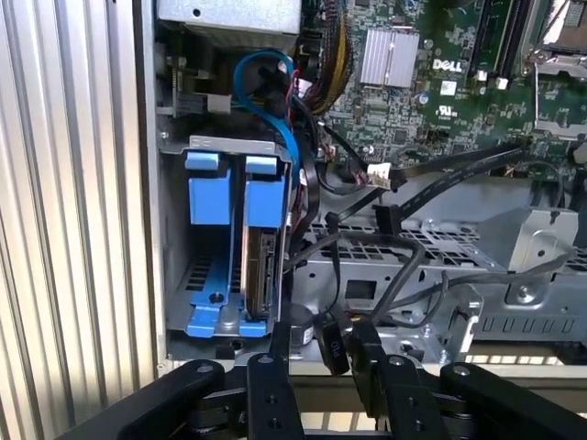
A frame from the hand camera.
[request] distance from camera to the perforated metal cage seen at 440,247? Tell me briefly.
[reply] 328 mm or so.
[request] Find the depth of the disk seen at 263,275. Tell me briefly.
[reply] 222 mm or so.
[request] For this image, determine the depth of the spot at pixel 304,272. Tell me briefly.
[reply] It's roughly 280 mm from the lens.
